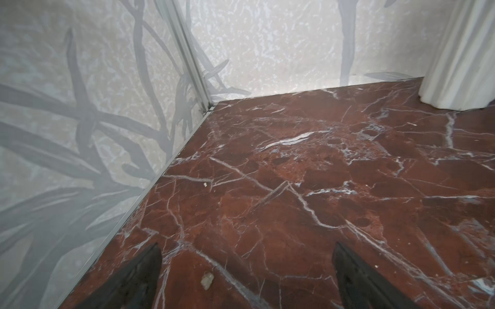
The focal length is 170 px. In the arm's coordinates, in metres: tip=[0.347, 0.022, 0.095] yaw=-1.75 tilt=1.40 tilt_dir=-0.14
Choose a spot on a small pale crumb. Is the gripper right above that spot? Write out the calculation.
Small pale crumb: pixel (206, 279)
Going straight down, the gripper lands at: (268, 305)
Gap right in the picture ≈ -0.058 m
Gap up in the picture ≈ 0.023 m
Picture right, in the arm's axes = (cos(yaw), sin(yaw)) = (cos(-1.75), sin(-1.75)) = (-0.178, -0.984)
Picture up, in the arm's axes = (-sin(yaw), cos(yaw)) = (0.984, -0.178)
Move = gap right · picture right + gap up · picture up = -0.058 · (-0.178, -0.984) + 0.023 · (0.984, -0.178) = (0.033, 0.053) m
New position = tip + move = (0.347, 0.022) + (0.033, 0.053) = (0.380, 0.075) m
Length of the move = √(0.033² + 0.053²) = 0.062 m
Lined up (within 0.02 m)? 0.062 ≥ 0.02, so no
